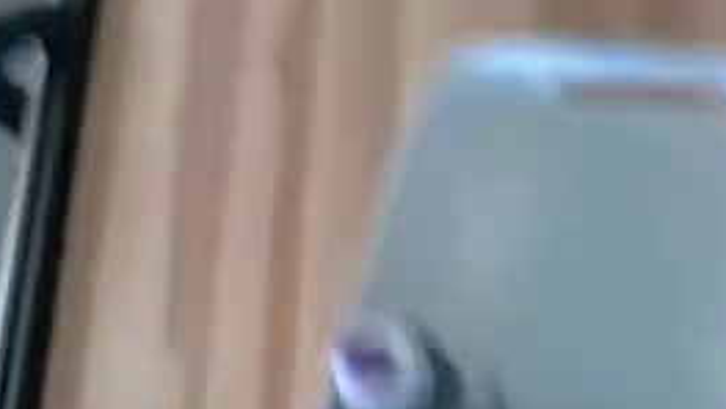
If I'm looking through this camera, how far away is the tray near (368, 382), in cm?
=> It's 27.0 centimetres away.
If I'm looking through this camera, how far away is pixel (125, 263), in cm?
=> It's 45.0 centimetres away.
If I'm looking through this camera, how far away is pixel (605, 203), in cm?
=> It's 36.4 centimetres away.
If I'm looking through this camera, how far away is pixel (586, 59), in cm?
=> It's 30.8 centimetres away.
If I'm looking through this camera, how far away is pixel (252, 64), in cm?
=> It's 46.9 centimetres away.
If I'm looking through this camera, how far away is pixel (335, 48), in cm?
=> It's 45.2 centimetres away.
